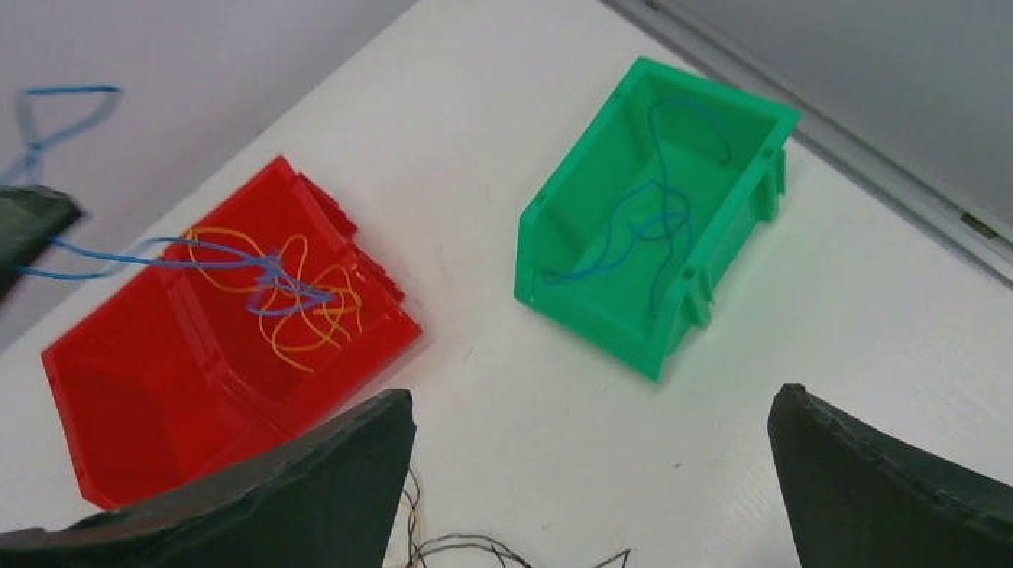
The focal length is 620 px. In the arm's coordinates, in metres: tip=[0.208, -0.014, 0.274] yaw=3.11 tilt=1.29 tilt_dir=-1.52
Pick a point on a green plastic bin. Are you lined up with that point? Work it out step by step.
Green plastic bin: at (631, 243)
Going straight down, the gripper lands at: (704, 512)
Error right in the picture ≈ -0.039 m
Error up in the picture ≈ 0.193 m
Picture right, in the arm's axes = (cos(yaw), sin(yaw)) = (cos(3.11), sin(3.11)) = (-1.000, 0.032)
Picture up, in the arm's axes = (-sin(yaw), cos(yaw)) = (-0.032, -1.000)
Move = error right × picture right + error up × picture up = -0.039 × (-1.000, 0.032) + 0.193 × (-0.032, -1.000) = (0.033, -0.194) m
New position = tip + move = (0.208, -0.014) + (0.033, -0.194) = (0.241, -0.208) m
Distance to move = √(0.033² + (-0.194)²) = 0.197 m
Lined up (within 0.02 m)? 0.197 ≥ 0.02, so no
